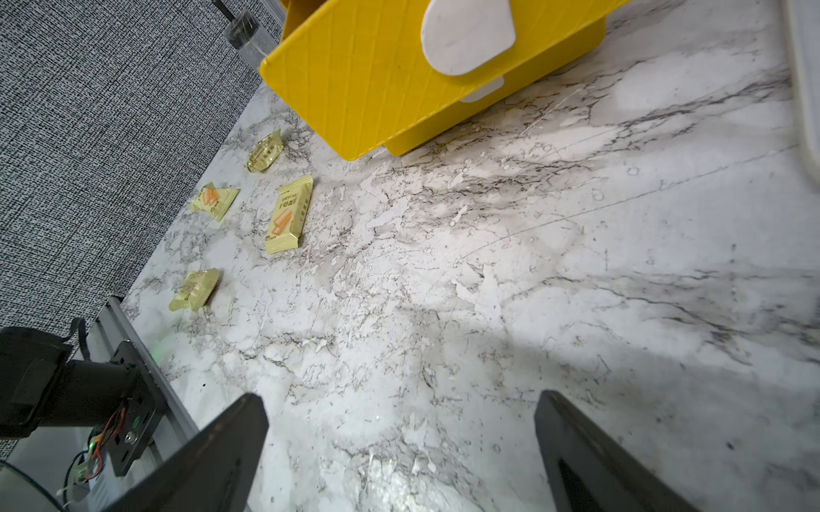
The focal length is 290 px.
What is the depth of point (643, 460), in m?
0.121
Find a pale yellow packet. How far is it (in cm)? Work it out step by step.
Position in the image: (286, 226)
Edges: (279, 251), (298, 179)
Span in pixels = √((298 - 279)² + (251 - 179)²) = 74 px
True span ≈ 8.8 cm
Depth = focal length · true span / span in pixels = 290 · 8.8 / 74 = 34.5 cm
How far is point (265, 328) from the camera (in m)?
0.288
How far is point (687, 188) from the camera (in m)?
0.154
